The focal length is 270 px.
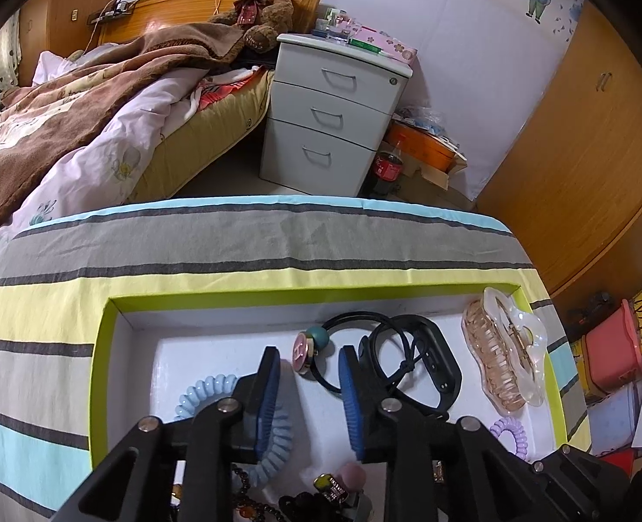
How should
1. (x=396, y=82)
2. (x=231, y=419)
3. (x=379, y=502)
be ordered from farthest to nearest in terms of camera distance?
(x=396, y=82) > (x=379, y=502) > (x=231, y=419)

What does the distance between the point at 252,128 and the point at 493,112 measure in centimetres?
106.6

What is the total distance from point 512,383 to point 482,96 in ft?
4.217

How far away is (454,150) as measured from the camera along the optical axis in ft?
3.131

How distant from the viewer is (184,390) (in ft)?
0.338

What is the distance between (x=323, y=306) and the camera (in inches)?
5.21

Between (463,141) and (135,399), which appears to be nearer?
(135,399)

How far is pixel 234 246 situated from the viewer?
16.3 cm

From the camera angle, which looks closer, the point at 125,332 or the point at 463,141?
the point at 125,332

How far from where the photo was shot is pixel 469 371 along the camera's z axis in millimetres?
150

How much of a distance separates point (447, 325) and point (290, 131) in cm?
83.4

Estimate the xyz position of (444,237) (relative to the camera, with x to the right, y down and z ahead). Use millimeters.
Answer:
(116, -24, 231)

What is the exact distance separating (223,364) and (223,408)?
50mm

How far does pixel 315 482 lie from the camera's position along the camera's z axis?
3.39 inches

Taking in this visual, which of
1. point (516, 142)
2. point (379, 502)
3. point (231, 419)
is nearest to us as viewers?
point (231, 419)

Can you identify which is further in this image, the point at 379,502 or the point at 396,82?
the point at 396,82

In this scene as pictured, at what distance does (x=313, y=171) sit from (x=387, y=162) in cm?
27.6

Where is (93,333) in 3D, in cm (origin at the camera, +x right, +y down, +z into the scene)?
(-12.6, 3.7, 10.3)

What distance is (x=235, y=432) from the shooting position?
63mm

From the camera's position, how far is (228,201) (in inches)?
7.34

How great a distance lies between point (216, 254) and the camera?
0.514ft

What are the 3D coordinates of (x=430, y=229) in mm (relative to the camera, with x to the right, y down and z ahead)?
(101, -31, 231)

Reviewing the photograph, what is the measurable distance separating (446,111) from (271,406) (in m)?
1.322
